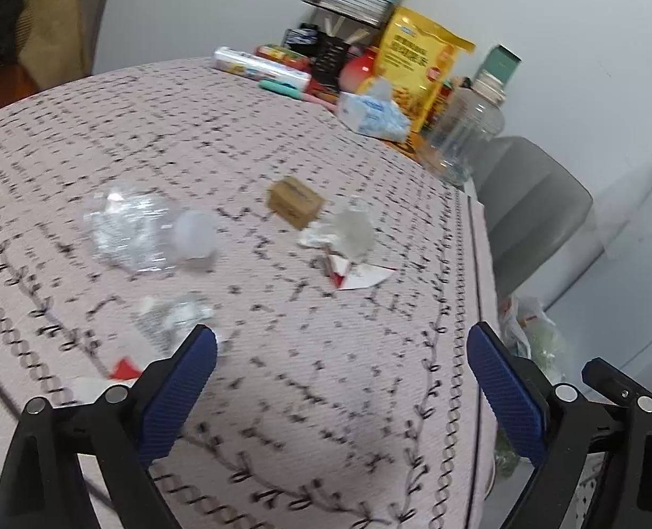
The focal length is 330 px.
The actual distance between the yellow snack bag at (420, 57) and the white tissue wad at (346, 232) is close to 60.1 centimetres.
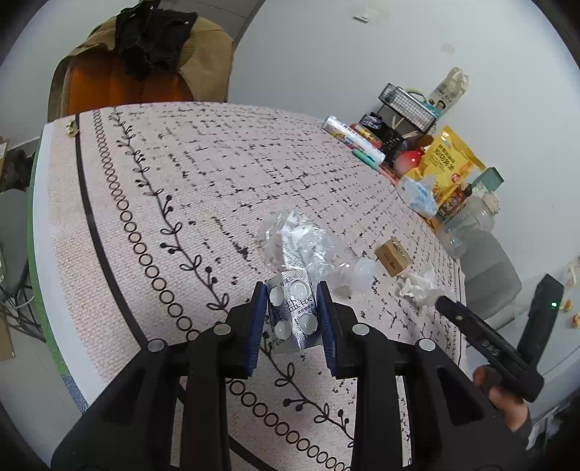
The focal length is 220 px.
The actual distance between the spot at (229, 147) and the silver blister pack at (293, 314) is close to 24.8 centimetres.
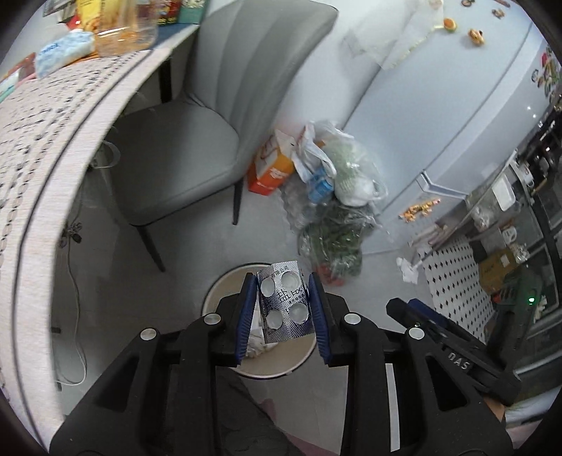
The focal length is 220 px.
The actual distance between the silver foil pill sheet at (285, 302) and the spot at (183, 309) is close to 75.5 centimetres.
